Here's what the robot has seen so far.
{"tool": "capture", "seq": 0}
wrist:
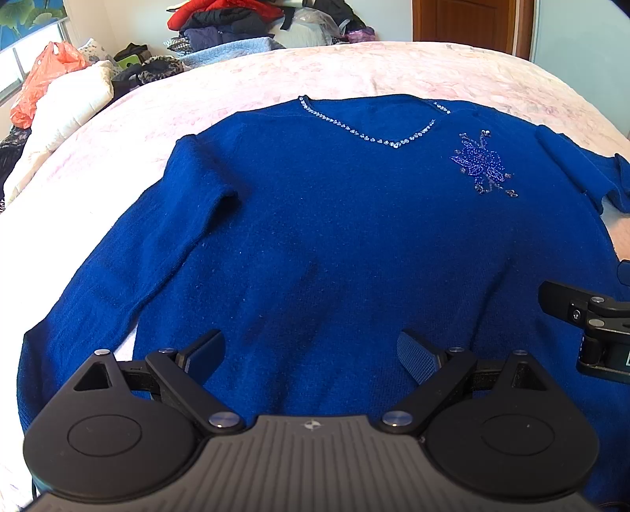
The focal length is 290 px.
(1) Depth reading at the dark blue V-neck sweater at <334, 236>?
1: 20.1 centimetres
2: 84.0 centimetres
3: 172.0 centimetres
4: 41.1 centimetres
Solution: 1
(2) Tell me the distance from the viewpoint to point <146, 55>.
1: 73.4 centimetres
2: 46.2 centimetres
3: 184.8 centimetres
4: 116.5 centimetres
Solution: 3
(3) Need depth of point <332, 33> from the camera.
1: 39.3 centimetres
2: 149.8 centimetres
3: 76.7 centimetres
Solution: 2
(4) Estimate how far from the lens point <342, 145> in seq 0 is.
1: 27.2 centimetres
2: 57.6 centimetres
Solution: 1
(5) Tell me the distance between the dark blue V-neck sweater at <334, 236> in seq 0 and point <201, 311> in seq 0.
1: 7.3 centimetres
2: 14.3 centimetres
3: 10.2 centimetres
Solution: 3
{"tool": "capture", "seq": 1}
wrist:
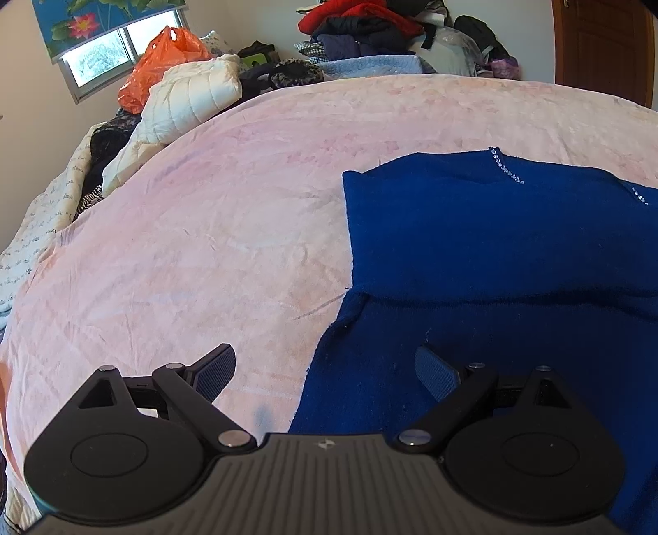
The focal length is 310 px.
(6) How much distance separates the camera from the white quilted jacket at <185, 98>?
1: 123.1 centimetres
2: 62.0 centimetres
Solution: 2
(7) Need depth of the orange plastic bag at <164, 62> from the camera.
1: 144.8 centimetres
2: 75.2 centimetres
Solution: 2
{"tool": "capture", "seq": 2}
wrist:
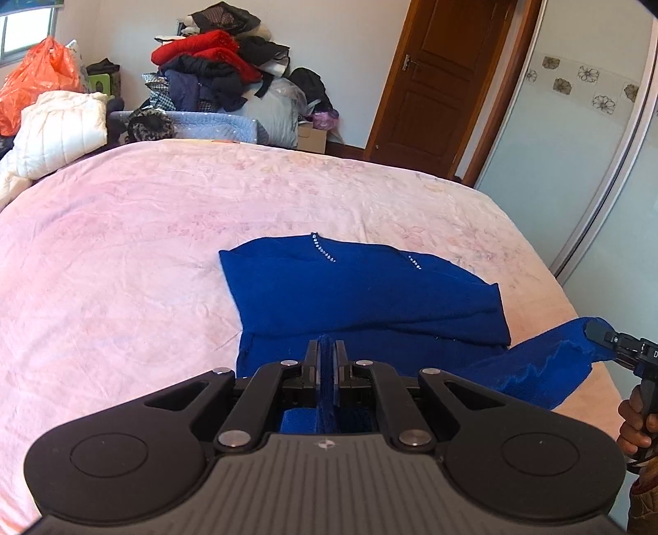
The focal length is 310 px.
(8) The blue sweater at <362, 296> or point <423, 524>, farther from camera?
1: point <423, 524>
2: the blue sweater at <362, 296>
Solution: 2
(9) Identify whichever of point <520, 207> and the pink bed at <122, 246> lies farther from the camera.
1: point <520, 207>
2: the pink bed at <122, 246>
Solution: 1
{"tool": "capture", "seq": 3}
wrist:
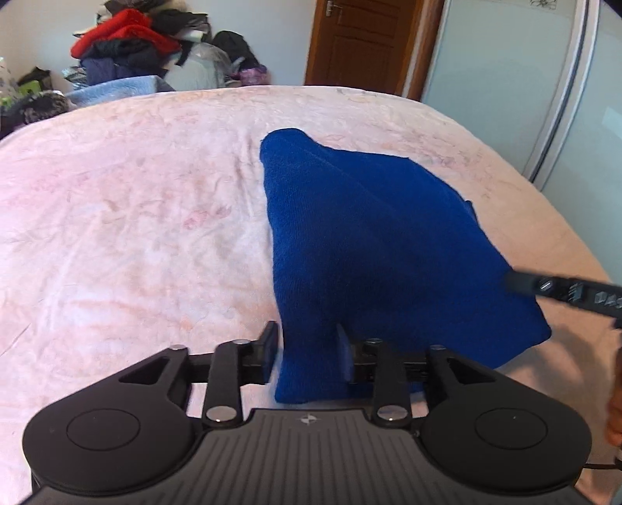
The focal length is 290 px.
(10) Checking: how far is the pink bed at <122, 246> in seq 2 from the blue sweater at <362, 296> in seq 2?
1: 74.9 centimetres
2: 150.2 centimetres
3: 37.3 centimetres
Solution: 3
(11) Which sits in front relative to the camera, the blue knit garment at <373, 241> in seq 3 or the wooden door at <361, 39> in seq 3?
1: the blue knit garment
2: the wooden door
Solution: 1
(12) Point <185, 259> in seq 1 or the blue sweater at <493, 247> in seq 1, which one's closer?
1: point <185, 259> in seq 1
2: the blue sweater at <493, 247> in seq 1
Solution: 2
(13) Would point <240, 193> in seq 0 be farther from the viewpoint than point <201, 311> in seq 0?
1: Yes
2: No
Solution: 1
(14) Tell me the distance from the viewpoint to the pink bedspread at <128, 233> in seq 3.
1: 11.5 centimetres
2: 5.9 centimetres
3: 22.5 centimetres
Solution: 3
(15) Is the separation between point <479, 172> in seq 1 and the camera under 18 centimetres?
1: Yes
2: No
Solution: 2
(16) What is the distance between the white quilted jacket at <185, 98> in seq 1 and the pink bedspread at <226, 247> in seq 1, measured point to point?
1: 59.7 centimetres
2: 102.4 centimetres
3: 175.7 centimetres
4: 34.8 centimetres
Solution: 1
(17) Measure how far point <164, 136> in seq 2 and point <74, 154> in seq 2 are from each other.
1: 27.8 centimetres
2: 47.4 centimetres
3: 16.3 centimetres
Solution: 1
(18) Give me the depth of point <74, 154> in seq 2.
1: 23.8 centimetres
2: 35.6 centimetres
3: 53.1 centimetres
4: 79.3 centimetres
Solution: 3
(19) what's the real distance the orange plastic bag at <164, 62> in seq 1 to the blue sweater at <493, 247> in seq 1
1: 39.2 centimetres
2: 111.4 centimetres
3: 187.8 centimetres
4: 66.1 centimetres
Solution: 2
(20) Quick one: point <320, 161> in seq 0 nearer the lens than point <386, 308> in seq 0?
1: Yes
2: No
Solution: 2
